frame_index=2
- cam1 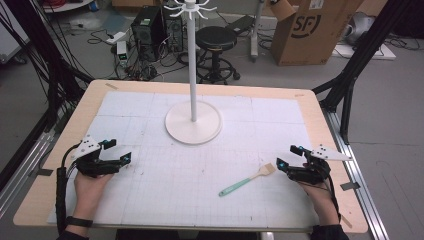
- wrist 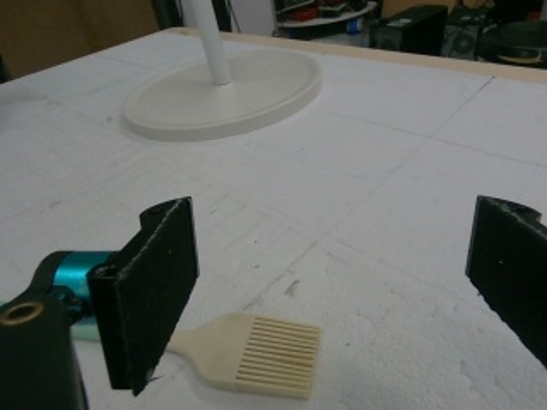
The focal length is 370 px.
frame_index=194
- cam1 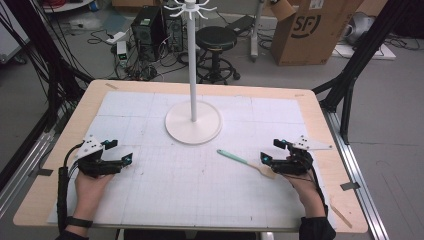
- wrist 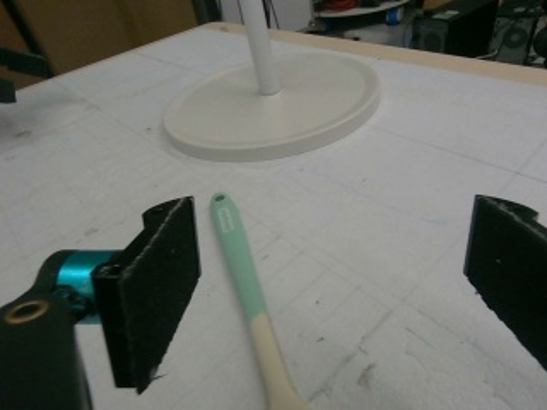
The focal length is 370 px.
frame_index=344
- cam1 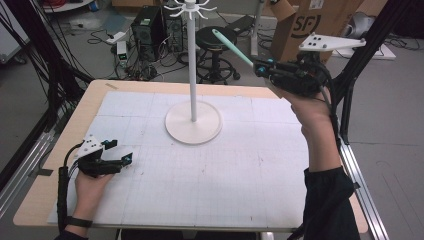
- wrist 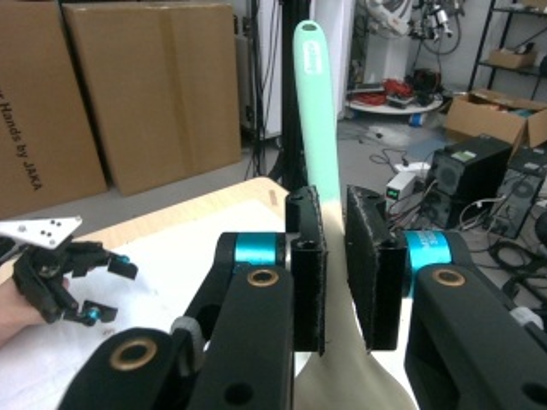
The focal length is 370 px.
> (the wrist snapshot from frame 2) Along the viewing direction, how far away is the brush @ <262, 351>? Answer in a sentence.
The distance from the camera to the brush @ <262, 351> is 5.9 in.
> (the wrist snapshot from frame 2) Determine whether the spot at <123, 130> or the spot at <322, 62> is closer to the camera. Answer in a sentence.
Checking the spot at <123, 130> against the spot at <322, 62>, the one with less depth is the spot at <123, 130>.
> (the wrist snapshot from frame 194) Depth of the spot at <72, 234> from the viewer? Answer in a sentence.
Looking through the camera, the spot at <72, 234> is about 10.1 in away.
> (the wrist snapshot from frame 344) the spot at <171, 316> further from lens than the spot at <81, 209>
no
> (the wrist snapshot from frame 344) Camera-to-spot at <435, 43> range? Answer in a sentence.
The estimated depth of the spot at <435, 43> from the camera is 124.7 in.
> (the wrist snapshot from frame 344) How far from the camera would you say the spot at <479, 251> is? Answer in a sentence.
The spot at <479, 251> appears at a camera distance of 63.7 in.
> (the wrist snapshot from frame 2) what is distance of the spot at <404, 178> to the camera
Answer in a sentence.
The photo places the spot at <404, 178> at a depth of 9.3 in.
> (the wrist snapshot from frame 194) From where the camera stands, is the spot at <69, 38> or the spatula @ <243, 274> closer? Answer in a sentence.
Of the spot at <69, 38> and the spatula @ <243, 274>, the lower depth value goes to the spatula @ <243, 274>.
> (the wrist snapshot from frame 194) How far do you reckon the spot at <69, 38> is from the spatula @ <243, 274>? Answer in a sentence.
The distance from the spot at <69, 38> to the spatula @ <243, 274> is 75.4 in.
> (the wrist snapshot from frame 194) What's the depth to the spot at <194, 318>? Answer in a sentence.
The distance between the lens and the spot at <194, 318> is 7.3 in.
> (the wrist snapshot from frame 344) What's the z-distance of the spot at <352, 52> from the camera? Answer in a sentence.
The photo places the spot at <352, 52> at a depth of 123.3 in.
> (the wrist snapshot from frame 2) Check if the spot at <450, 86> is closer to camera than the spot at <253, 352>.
no
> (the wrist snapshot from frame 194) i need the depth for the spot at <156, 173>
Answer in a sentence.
Relative to the camera, the spot at <156, 173> sits at a depth of 11.8 in.
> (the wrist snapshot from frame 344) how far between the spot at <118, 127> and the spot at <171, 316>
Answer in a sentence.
The distance from the spot at <118, 127> to the spot at <171, 316> is 63.0 in.
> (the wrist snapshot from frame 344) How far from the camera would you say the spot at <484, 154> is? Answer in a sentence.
The camera's distance to the spot at <484, 154> comes out to 63.1 in.
